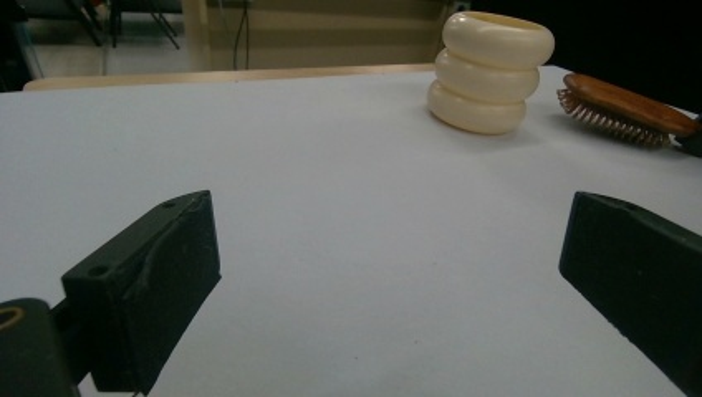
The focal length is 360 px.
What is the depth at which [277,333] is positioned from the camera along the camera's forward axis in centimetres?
15.8

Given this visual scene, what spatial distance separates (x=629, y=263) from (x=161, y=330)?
0.318 feet

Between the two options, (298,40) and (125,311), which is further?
(298,40)

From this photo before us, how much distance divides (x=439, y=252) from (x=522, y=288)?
4.9 centimetres

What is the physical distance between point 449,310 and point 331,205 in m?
0.100

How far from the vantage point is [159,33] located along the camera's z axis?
313.7cm

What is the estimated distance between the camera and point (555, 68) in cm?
65.3

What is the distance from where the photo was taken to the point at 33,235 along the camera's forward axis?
0.608 ft

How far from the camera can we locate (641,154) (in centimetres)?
37.9

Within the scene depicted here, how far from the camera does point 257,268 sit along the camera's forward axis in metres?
0.186

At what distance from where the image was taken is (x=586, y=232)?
0.087m

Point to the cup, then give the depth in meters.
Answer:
(492, 70), 0.325 meters

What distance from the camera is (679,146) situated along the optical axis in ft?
1.326

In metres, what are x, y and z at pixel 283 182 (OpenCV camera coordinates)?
(-0.047, -0.011, 0.254)

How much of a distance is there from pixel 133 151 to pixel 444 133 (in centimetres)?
27.3

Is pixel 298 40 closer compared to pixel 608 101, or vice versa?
pixel 608 101

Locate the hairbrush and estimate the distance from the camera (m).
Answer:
[623,103], 0.375 m

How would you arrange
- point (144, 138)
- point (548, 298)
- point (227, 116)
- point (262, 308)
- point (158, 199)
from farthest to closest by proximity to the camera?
point (227, 116)
point (144, 138)
point (158, 199)
point (548, 298)
point (262, 308)

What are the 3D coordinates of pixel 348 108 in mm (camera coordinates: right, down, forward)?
(-3, -96, 382)
